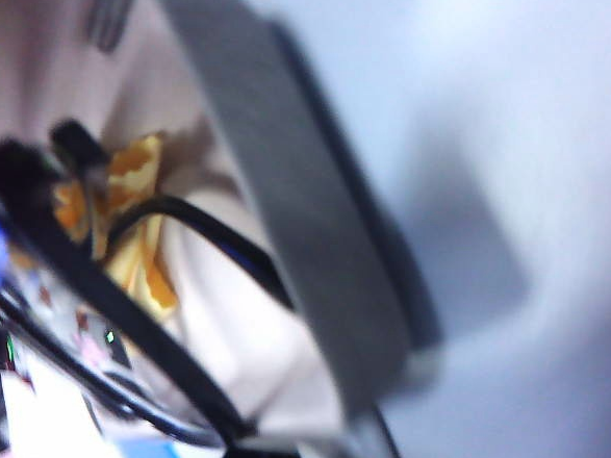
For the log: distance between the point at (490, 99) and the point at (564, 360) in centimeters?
2.9 cm

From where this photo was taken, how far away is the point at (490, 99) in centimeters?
4.9 cm

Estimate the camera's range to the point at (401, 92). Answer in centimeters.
5.7 cm

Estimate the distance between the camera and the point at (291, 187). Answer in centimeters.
6.4 cm

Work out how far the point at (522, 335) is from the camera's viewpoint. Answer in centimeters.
5.5 cm

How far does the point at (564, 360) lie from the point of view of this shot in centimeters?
5.2 cm

